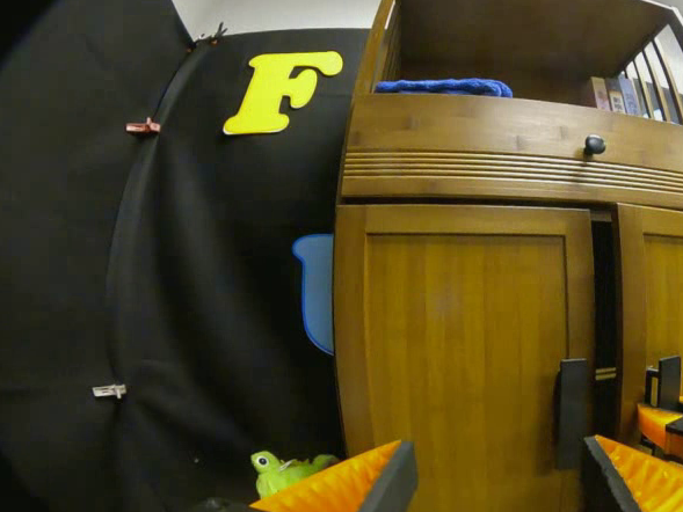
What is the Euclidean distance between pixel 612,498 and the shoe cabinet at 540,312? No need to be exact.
30 cm
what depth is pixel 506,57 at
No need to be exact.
73 cm
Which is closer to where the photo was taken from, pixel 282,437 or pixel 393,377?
pixel 393,377
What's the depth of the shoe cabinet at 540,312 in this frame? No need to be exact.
33 cm
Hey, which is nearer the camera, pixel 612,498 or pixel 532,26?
pixel 612,498
